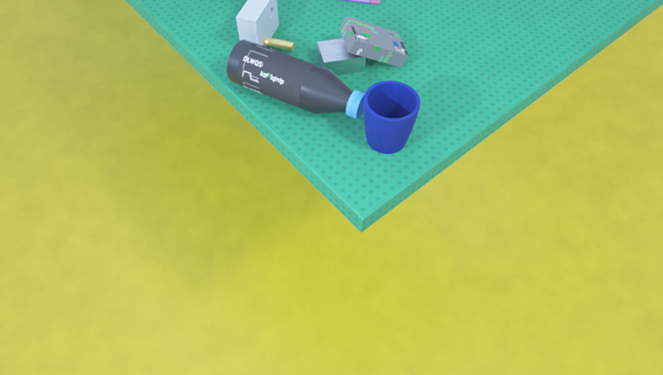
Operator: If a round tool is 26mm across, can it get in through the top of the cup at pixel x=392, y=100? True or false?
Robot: true
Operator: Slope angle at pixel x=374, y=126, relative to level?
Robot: 85 deg
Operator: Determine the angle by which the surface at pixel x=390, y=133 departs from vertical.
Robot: 5 deg
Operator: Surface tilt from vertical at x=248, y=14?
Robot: 90 deg
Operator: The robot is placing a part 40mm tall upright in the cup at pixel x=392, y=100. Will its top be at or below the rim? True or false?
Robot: true
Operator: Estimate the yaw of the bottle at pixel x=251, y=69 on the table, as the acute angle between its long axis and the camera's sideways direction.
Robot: 27 deg
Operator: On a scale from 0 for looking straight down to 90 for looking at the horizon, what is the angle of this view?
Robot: 35 deg
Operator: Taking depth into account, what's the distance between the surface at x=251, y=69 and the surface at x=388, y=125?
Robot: 181mm
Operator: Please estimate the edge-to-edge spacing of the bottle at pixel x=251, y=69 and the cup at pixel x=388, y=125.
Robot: 9mm
